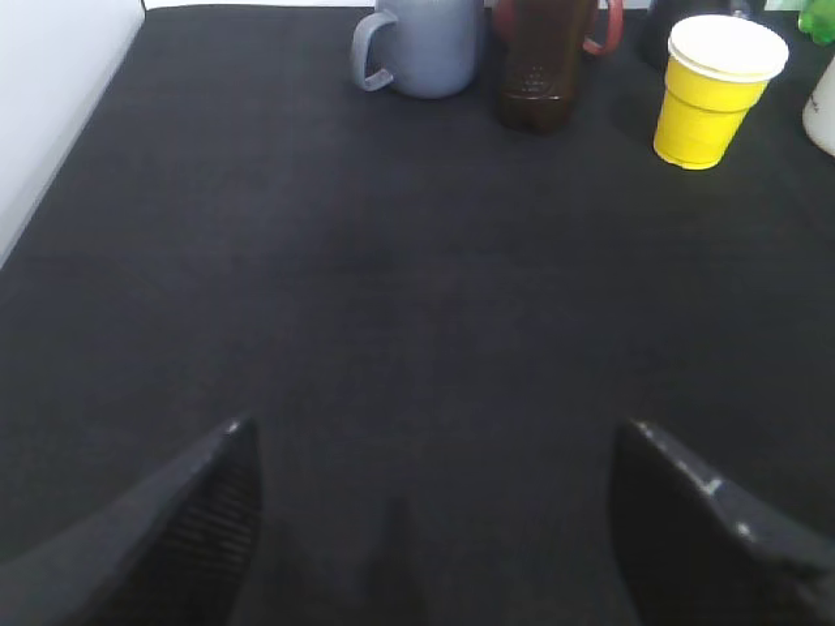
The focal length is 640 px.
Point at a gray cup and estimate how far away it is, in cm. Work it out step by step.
Position in the image: (427, 39)
Opposite edges: (351, 48), (479, 48)
Size in pixels = 479 − 351 = 128 px
Real size ≈ 10.1 cm
Depth = focal length × real size / size in pixels = 640 × 10.1 / 128 = 50.5 cm
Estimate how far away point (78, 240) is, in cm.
40.1
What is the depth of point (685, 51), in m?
0.407
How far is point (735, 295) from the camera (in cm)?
37.2
